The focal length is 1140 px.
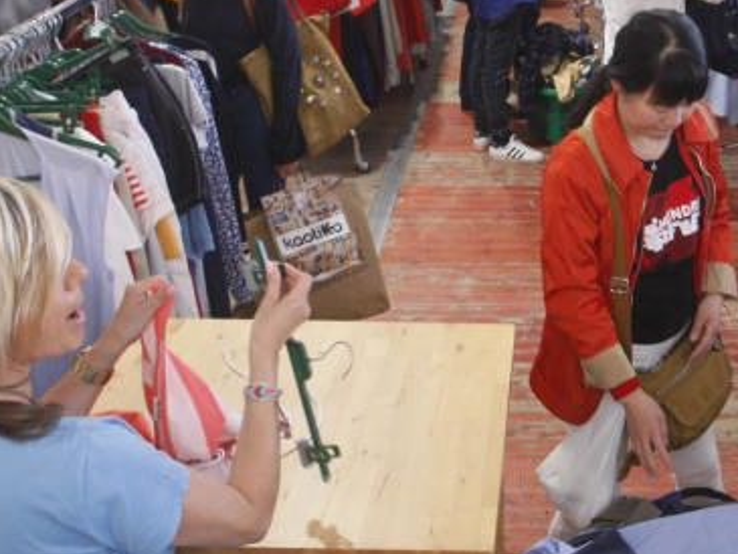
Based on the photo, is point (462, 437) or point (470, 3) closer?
point (462, 437)

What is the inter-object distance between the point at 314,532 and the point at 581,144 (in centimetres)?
102

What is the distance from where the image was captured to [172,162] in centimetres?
325

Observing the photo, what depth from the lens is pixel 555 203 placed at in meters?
2.47

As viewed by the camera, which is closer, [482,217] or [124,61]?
[124,61]

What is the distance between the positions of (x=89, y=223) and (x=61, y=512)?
121 cm

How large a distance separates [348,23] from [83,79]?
3662 mm

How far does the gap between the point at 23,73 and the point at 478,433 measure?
1.47 m

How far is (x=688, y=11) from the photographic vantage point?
15.6 ft

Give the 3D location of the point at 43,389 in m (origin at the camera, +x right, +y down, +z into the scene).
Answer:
(-0.66, 0.23, 2.64)

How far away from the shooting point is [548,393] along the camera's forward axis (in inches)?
107

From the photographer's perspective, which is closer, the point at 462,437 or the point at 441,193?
the point at 462,437

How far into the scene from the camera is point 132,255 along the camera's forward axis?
282 centimetres

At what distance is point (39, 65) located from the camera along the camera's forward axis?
117 inches

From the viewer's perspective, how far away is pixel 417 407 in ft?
7.55

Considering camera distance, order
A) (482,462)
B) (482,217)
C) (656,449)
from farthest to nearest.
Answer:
(482,217) → (656,449) → (482,462)

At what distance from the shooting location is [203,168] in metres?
3.34

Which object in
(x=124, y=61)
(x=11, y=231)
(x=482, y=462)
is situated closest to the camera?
(x=11, y=231)

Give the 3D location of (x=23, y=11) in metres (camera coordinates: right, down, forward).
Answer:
(-1.20, -0.96, 4.38)

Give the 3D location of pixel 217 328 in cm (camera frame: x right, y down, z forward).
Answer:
(-32, 11, 267)

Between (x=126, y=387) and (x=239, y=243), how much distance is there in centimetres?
125

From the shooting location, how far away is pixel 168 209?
304cm
